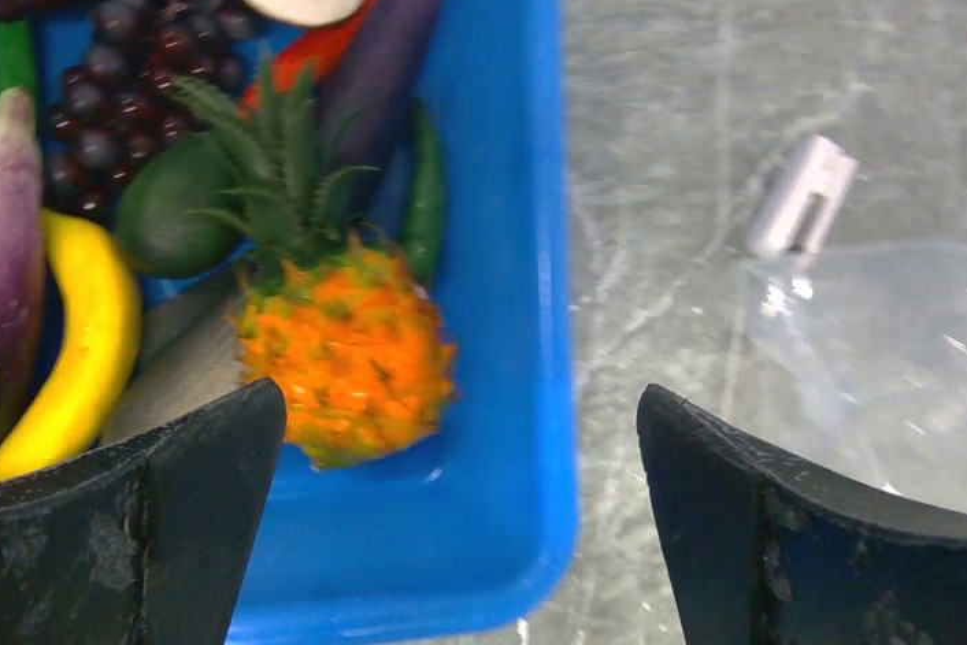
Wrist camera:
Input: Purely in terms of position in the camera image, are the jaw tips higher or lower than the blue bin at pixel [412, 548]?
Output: In the camera image, the jaw tips appear higher than the blue bin at pixel [412, 548].
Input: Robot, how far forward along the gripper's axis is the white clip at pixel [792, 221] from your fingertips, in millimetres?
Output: The gripper's remaining advance to be level with the white clip at pixel [792, 221] is 233 millimetres.
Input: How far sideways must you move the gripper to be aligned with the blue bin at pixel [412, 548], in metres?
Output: The lateral offset of the blue bin at pixel [412, 548] from the gripper fingertips is 0.026 metres left.
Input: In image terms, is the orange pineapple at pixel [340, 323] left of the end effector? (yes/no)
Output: yes
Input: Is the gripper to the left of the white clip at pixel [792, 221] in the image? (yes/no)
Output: yes
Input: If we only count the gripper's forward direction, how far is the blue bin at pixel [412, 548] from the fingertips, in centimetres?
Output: In the gripper's forward direction, the gap from the tips to the blue bin at pixel [412, 548] measures 1.1 centimetres.
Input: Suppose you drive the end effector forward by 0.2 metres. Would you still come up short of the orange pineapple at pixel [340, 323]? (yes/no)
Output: no
